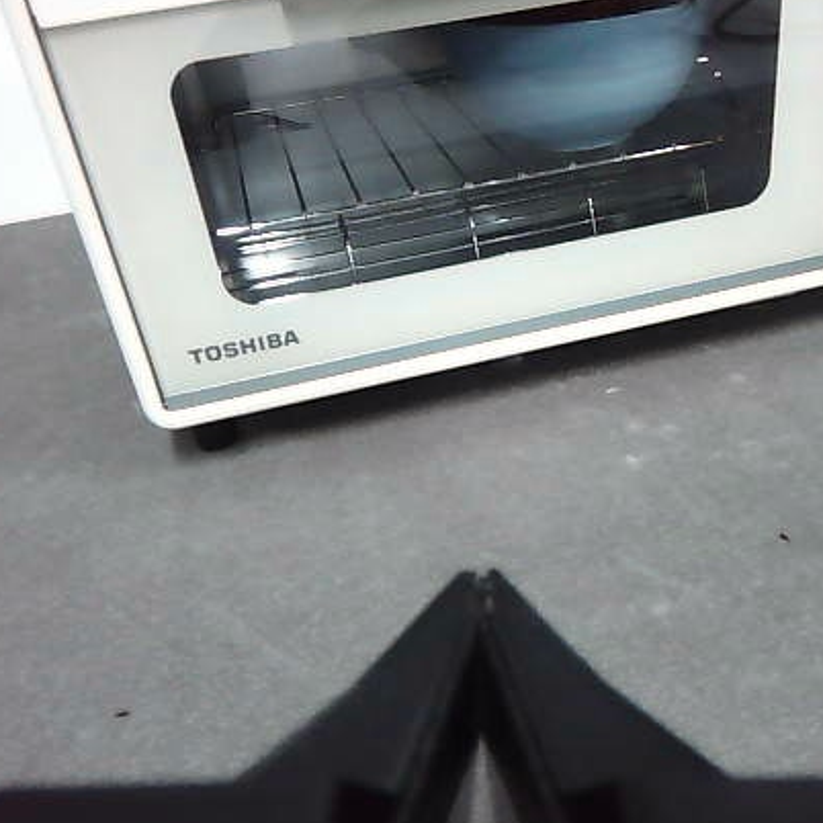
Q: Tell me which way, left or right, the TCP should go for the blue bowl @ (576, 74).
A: right
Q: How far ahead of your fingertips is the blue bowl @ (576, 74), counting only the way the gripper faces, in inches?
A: 10.3in
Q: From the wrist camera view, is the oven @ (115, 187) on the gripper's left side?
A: yes
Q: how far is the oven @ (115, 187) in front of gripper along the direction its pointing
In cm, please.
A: 22.6cm
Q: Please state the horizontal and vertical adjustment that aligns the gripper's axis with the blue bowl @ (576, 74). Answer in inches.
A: 1.4in to the right and 2.7in up
